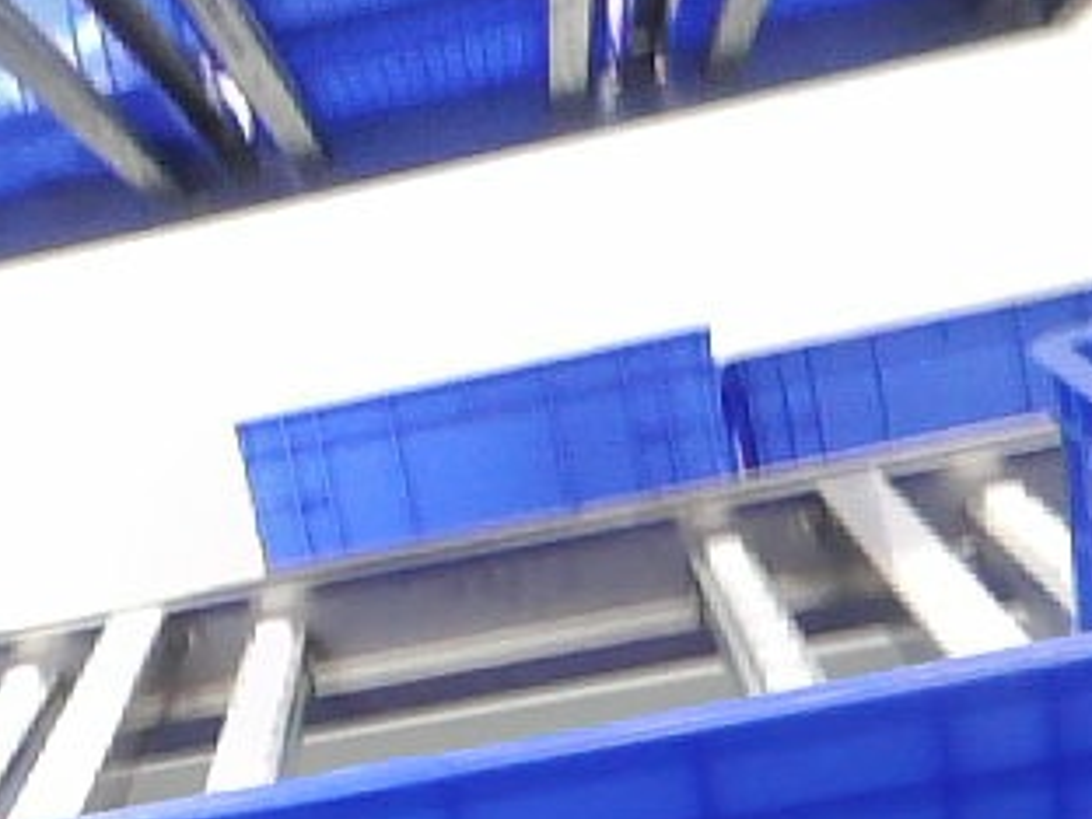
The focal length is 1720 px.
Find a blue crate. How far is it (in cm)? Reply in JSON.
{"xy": [397, 467], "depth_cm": 155.7}
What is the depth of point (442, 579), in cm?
117.6
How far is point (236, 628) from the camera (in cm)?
118.8
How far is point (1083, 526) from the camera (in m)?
0.738
